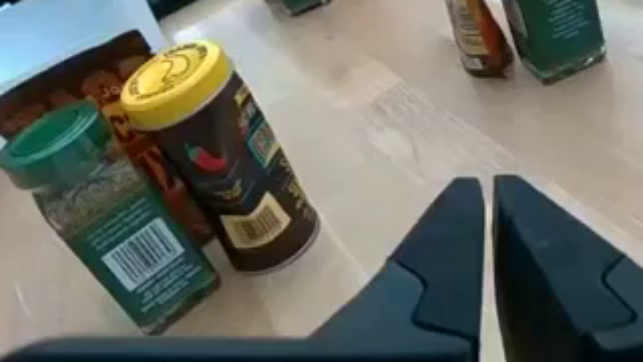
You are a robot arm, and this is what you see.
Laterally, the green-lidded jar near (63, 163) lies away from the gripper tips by 6.1 inches left.
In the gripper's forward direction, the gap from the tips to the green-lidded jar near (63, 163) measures 5.4 inches.
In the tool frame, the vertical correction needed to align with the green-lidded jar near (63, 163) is 2.5 inches down.
